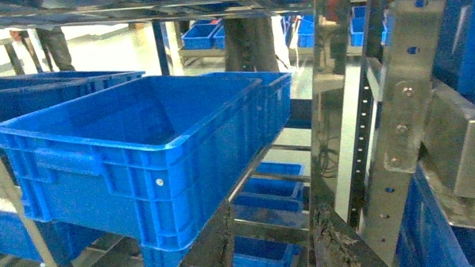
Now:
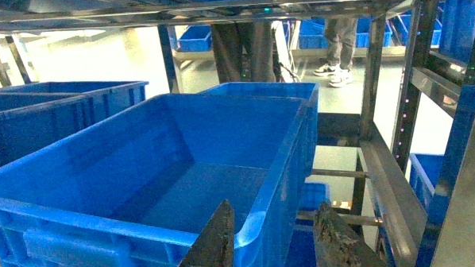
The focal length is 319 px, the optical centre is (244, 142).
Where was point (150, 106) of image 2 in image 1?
[137, 84]
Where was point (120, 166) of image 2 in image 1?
[110, 129]
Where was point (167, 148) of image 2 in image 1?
[151, 120]
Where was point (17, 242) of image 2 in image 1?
[30, 161]
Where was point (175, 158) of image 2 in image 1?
[158, 129]
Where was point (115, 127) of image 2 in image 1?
[106, 97]
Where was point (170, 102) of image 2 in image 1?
[153, 82]
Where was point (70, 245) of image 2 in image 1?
[64, 156]
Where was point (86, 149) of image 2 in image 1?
[83, 111]
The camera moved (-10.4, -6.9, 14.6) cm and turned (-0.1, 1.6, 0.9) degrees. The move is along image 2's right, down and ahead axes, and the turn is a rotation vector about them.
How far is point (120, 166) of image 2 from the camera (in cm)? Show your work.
Match in image 1: (110, 129)
Lens distortion: small
With the camera's turn undone = (110, 129) rotated by (0.1, -1.6, -0.9) degrees = (99, 130)
Shift in y = 130 - 166 = -36 px
Pixels from centre = 130 - 142 = -12 px
Depth = (focal length * move down - pixels from centre * move ahead) / shift = (319 * (-6.9) - (-12) * 14.6) / (-36) = (-2201.1 - (-175.2)) / (-36) = -2025.9 / (-36) = 56.3 cm
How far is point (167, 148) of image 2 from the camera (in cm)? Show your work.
Match in image 1: (151, 120)
Lens distortion: small
With the camera's turn undone = (151, 120) rotated by (0.1, -1.6, -0.9) degrees = (141, 121)
Shift in y = 121 - 148 = -27 px
Pixels from centre = 121 - 142 = -21 px
Depth = (focal length * move down - pixels from centre * move ahead) / shift = (319 * (-6.9) - (-21) * 14.6) / (-27) = (-2201.1 - (-306.6)) / (-27) = -1894.5 / (-27) = 70.2 cm
